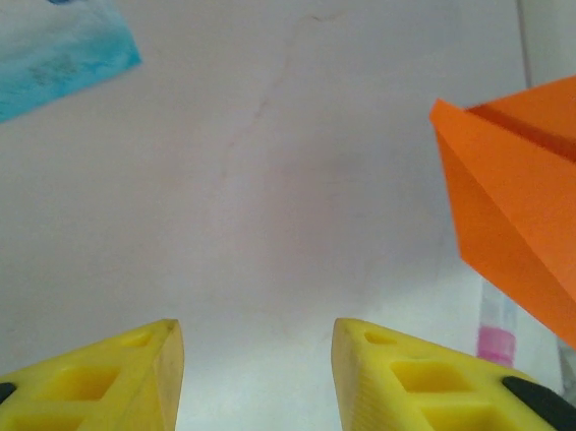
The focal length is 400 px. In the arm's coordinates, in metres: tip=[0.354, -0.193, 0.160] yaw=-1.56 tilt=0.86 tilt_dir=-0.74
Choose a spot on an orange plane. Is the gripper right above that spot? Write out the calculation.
Orange plane: at (519, 222)
Spot straight below the gripper: (87, 290)
Offset right in the image ~ 0.218 m
Offset up in the image ~ 0.034 m
Image right, in the arm's axes = (cos(yaw), sin(yaw)) = (cos(-1.56), sin(-1.56)) = (0.011, -1.000)
Image up, in the arm's axes = (-sin(yaw), cos(yaw)) = (1.000, 0.011)
Move = offset right * image right + offset up * image up = 0.218 * (0.011, -1.000) + 0.034 * (1.000, 0.011) = (0.036, -0.218) m
New position = tip + move = (0.354, -0.193) + (0.036, -0.218) = (0.390, -0.411) m
Distance to move = sqrt(0.036**2 + (-0.218)**2) = 0.221 m
Lined up (within 0.02 m)? 0.221 >= 0.02, so no
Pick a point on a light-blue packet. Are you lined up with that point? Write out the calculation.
Light-blue packet: at (27, 50)
Spot straight below the gripper: (87, 290)
Offset right in the image ~ -0.036 m
Offset up in the image ~ 0.117 m
Image right, in the arm's axes = (cos(yaw), sin(yaw)) = (cos(-1.56), sin(-1.56)) = (0.011, -1.000)
Image up, in the arm's axes = (-sin(yaw), cos(yaw)) = (1.000, 0.011)
Move = offset right * image right + offset up * image up = -0.036 * (0.011, -1.000) + 0.117 * (1.000, 0.011) = (0.117, 0.037) m
New position = tip + move = (0.354, -0.193) + (0.117, 0.037) = (0.471, -0.156) m
Distance to move = sqrt(0.117**2 + 0.037**2) = 0.123 m
Lined up (within 0.02 m)? 0.123 >= 0.02, so no
